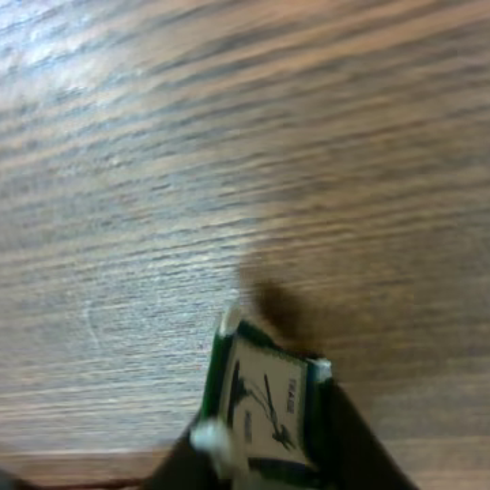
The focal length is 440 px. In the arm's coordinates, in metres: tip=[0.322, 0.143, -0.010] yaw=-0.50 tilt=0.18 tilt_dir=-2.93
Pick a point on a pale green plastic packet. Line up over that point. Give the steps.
Pale green plastic packet: at (257, 430)
Going straight down, the gripper lands at: (281, 389)
Gap right in the image ≈ -0.001 m
Gap up in the image ≈ 0.018 m (measured in the arm's xy plane; from this camera angle, the point appears below the landing spot)
Image right, in the arm's axes = (cos(yaw), sin(yaw)) = (cos(-0.50), sin(-0.50)) = (0.878, -0.479)
Image up, in the arm's axes = (-sin(yaw), cos(yaw)) = (0.479, 0.878)
Move = gap right · image right + gap up · image up = -0.001 · (0.878, -0.479) + 0.018 · (0.479, 0.878) = (0.008, 0.016) m
Goal = tip + move = (0.322, 0.143) + (0.008, 0.016) = (0.330, 0.159) m
Length of the move = √(0.008² + 0.016²) = 0.018 m
Lined up before moving (within 0.02 m)? 0.018 < 0.02, so yes
